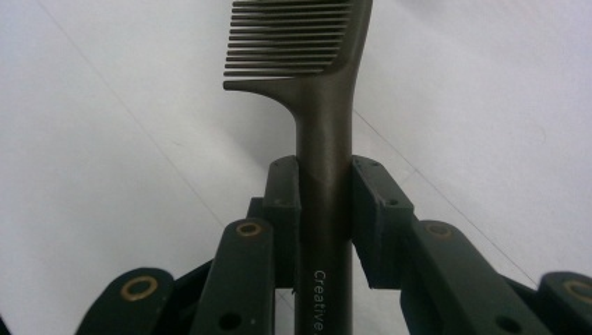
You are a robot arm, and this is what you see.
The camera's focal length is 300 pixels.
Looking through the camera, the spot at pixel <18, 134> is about 6.7 in away.
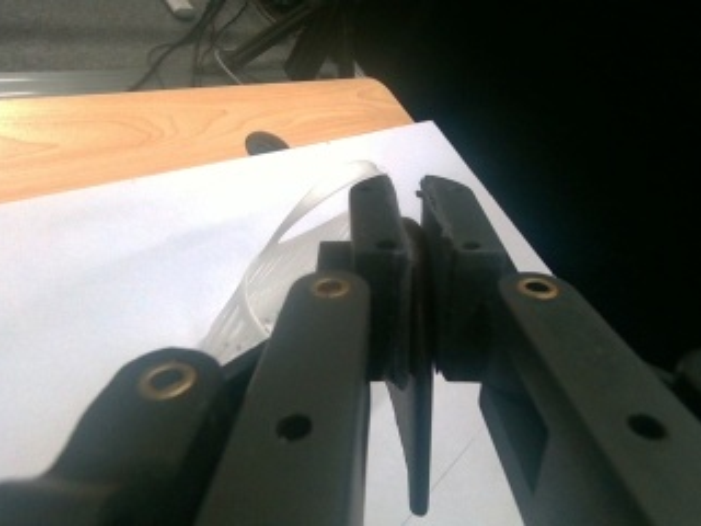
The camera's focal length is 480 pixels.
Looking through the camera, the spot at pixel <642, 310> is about 39.9 in away.
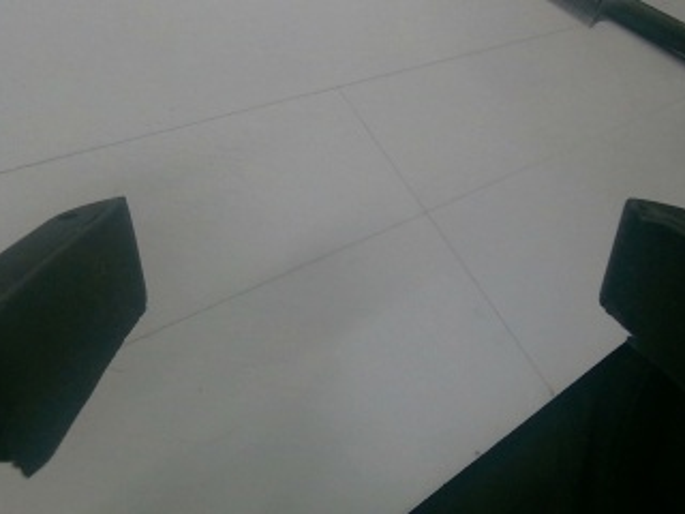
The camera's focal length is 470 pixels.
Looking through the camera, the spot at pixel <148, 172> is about 8.4 in away.
